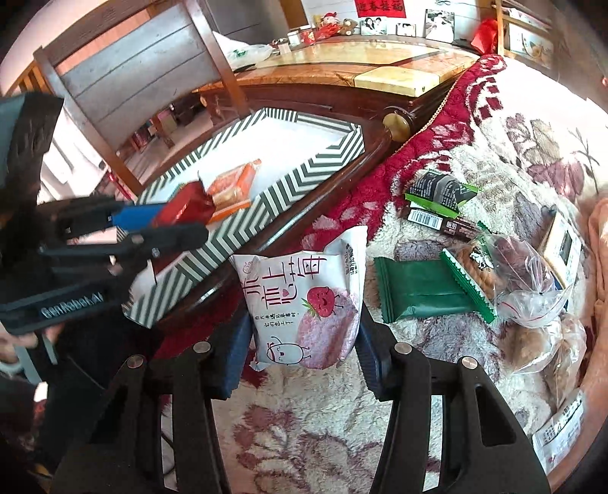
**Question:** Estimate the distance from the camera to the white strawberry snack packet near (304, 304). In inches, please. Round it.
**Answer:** 4 in from the camera.

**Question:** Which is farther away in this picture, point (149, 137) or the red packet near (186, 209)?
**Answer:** point (149, 137)

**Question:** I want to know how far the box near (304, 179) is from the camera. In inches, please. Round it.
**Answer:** Around 9 in.

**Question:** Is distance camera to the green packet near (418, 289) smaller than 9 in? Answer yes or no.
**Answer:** Yes

